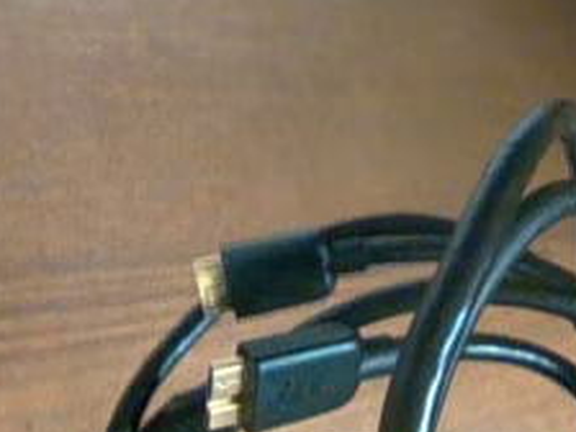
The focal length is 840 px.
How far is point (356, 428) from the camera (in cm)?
47.8
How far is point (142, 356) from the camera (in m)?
0.418
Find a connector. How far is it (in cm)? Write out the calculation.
Pixel: (289, 376)
Edge pixels: (274, 338), (293, 423)
Span in the image = √((293 - 274)² + (423 - 338)²) = 87 px
Physical span ≈ 1.5 cm
Distance = focal length × physical span / span in the image = 840 × 1.5 / 87 = 14.5 cm
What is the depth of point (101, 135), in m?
0.456
